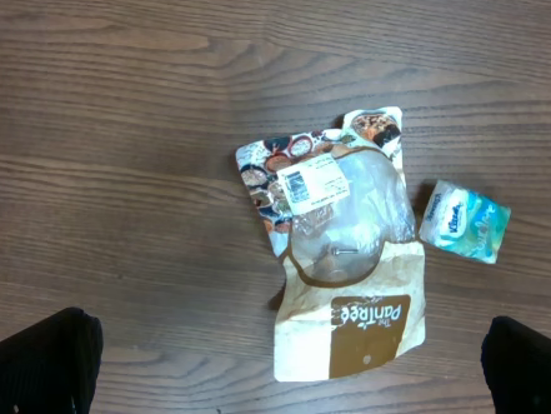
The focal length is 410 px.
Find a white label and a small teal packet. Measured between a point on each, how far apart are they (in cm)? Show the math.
White label: at (314, 181), depth ≈ 31.7 cm
Small teal packet: at (464, 227), depth ≈ 33.1 cm
Gap across the image ≈ 12.9 cm
Depth gap = 33.1 − 31.7 = 1.4 cm
Straight-line distance = √(gap across the image² + depth gap²) = √(12.9² + 1.4²) = 13.0 cm
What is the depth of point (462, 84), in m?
0.368
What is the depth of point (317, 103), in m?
0.363
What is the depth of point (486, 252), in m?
0.341
